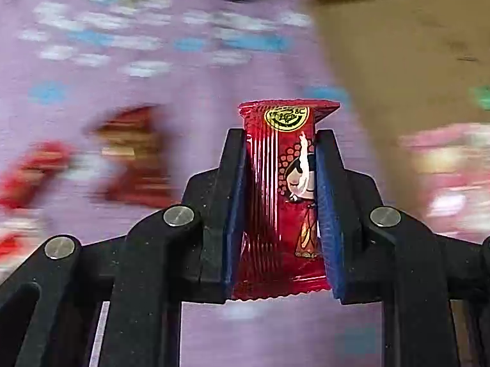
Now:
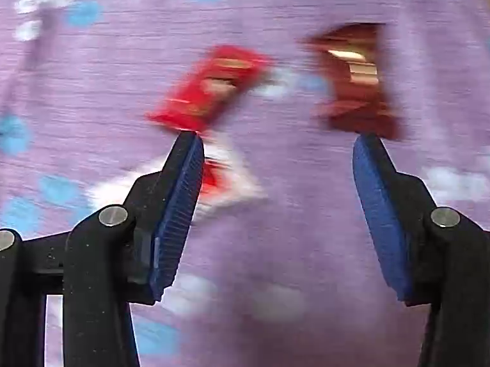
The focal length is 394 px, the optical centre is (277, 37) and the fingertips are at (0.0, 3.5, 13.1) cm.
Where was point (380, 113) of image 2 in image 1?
[145, 187]
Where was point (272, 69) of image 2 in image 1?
[80, 156]
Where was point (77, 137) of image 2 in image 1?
out of view
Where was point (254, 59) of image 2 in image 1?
[66, 149]
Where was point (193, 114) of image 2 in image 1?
[10, 198]
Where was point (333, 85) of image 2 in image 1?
[123, 166]
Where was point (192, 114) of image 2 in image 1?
[9, 198]
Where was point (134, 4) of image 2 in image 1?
[3, 113]
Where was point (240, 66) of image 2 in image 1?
[52, 157]
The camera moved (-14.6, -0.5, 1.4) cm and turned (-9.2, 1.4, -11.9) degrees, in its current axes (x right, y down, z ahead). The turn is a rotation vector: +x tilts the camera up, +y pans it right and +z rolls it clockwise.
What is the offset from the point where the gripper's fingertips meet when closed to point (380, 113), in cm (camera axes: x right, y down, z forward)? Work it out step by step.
Match in image 1: (145, 187)
Lens distortion: large, but it mostly cancels out here
Without the rotation = (145, 187) rotated by (9.2, -1.4, 11.9) degrees = (119, 90)
Disparity in x = 119 - 380 = -261 px
Pixels from centre = 119 - 277 = -158 px
Depth = (focal length * move right - pixels from centre * move ahead) / disparity = (394 * (-14.6) - (-158) * 1.4) / (-261) = (-5752.4 - (-221.2)) / (-261) = -5531.2 / (-261) = 21.2 cm
Right of the camera: about 5.8 cm
Down from the camera: about 4.2 cm
From the fingertips = (right, down, depth) - fingertips = (5.8, 4.2, 21.2) - (0.0, 3.5, 13.1) = (5.8, 0.7, 8.1) cm
Between the fingers? no
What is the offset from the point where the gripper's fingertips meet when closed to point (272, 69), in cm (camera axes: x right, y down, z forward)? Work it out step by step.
Match in image 1: (80, 156)
Lens distortion: too large to triangulate
Depth by eye: about 22.9 cm
Right of the camera = (x - centre x) * depth / focal length = (272 - 277) * 22.9 / 394 = -0.3 cm
Down from the camera = (y - centre y) * depth / focal length = (69 - 37) * 22.9 / 394 = 1.9 cm
From the fingertips = (right, down, depth) - fingertips = (-0.3, 1.9, 22.9) - (0.0, 3.5, 13.1) = (-0.3, -1.6, 9.8) cm
Between the fingers? no
